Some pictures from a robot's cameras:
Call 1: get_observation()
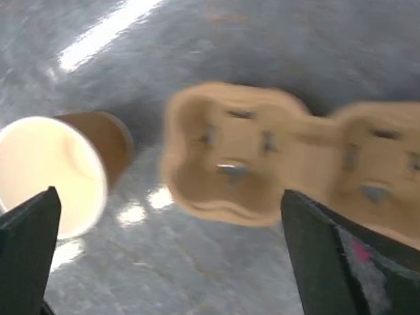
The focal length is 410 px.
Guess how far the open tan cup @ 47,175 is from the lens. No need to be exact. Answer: about 13 in
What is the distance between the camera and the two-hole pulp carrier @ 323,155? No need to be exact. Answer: about 11 in
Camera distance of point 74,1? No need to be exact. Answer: about 13 in
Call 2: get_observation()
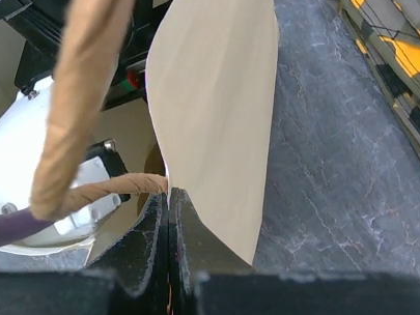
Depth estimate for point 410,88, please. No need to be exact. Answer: about 14 in
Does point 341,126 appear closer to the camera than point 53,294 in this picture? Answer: no
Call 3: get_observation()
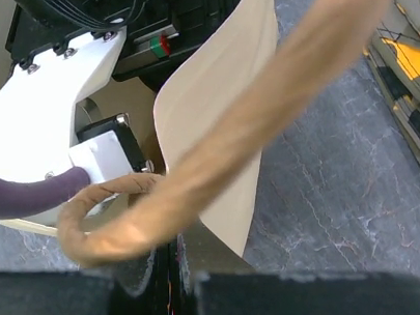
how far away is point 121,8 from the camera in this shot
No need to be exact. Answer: about 6 in
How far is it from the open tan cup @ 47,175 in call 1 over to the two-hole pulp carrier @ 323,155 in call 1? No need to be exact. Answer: about 8 in
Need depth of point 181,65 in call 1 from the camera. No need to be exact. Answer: about 13 in
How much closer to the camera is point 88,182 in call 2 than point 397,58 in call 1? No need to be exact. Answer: 6 in
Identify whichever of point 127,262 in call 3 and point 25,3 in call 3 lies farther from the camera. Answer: point 25,3 in call 3
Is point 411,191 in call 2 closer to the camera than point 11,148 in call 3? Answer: no
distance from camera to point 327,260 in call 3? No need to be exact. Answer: about 15 in
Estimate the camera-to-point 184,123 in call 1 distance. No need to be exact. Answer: about 12 in
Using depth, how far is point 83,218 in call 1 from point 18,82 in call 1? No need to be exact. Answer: about 6 in
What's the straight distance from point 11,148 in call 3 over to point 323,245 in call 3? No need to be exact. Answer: about 12 in
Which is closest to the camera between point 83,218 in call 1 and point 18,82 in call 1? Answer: point 83,218 in call 1
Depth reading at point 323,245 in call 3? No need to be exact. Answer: about 15 in
